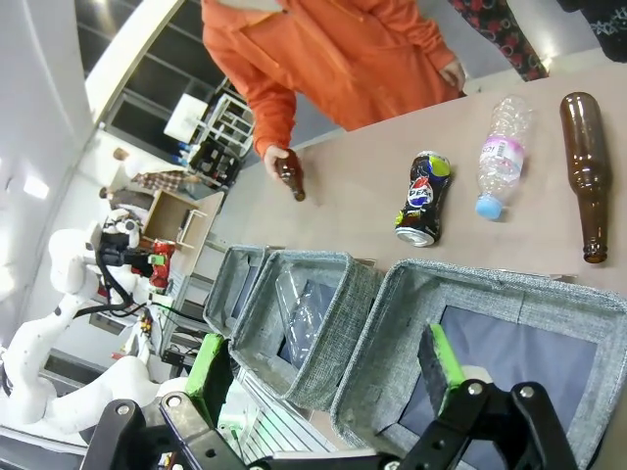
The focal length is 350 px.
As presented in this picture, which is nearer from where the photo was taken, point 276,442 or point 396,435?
point 396,435

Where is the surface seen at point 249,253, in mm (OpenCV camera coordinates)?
(-179, 31, 975)

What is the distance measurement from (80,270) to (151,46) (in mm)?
5904

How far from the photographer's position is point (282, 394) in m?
0.46

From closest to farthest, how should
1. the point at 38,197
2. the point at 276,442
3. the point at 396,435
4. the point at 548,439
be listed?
1. the point at 548,439
2. the point at 396,435
3. the point at 276,442
4. the point at 38,197

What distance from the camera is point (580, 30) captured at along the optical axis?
1111 millimetres

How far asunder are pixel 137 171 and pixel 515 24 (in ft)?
16.68

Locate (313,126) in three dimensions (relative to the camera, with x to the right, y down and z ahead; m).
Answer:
(-0.011, -1.250, 3.728)

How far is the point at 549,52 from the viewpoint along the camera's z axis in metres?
1.26

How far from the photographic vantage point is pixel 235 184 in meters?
5.14

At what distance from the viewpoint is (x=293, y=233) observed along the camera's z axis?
33.72 inches

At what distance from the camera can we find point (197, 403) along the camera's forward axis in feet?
0.34

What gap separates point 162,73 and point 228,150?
1936 mm

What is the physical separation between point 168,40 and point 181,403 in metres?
6.66

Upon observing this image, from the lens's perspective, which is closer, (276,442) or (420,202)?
(420,202)

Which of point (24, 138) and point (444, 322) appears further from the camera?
point (24, 138)

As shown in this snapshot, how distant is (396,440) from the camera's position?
0.38 metres

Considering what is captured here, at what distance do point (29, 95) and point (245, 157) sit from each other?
346.5 centimetres

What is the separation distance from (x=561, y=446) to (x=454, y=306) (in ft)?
1.14

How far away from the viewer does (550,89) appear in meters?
0.38

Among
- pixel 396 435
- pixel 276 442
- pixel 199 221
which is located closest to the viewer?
pixel 396 435

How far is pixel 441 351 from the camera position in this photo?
0.12m

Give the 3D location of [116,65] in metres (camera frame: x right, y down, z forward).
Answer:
(-3.223, -2.881, 4.659)
